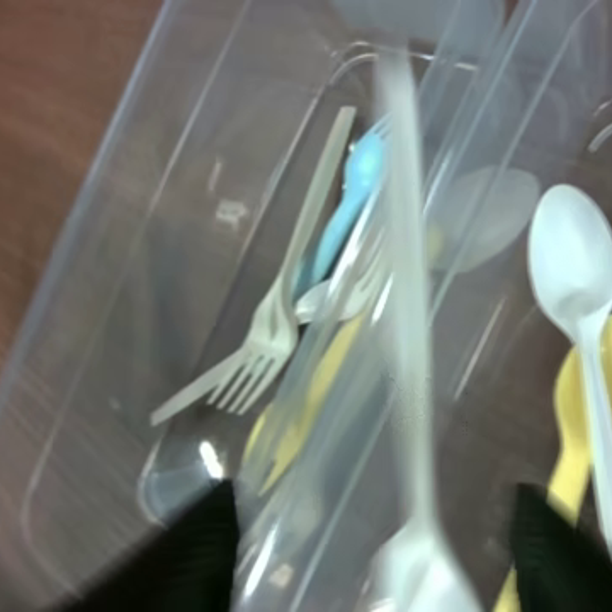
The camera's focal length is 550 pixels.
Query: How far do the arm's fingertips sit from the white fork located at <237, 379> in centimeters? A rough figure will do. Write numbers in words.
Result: Twenty centimetres
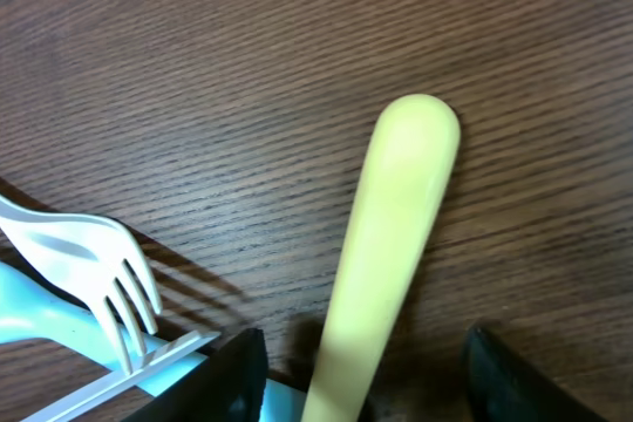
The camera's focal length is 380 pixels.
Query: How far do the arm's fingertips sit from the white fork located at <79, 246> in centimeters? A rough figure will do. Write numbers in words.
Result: Nine centimetres
